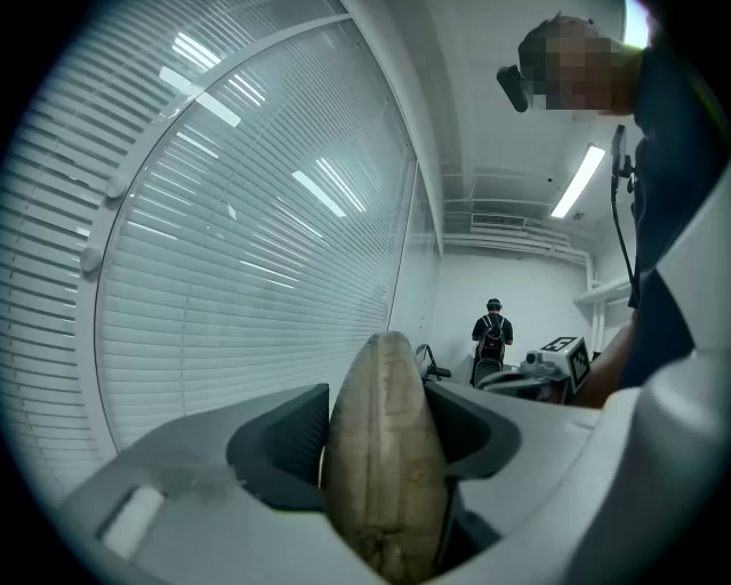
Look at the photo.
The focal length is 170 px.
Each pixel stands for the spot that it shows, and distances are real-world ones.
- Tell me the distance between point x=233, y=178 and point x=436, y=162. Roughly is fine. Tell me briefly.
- Roughly 2.7 m.
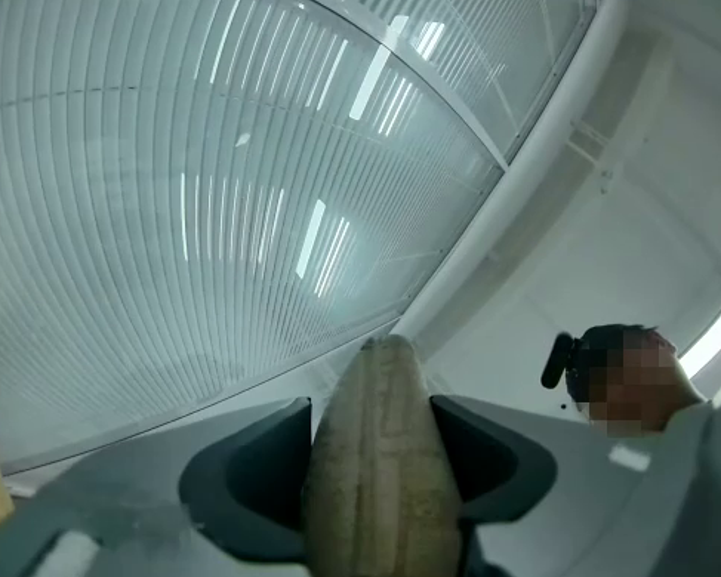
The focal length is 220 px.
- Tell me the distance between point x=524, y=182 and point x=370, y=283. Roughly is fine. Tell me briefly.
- Roughly 1.4 m.
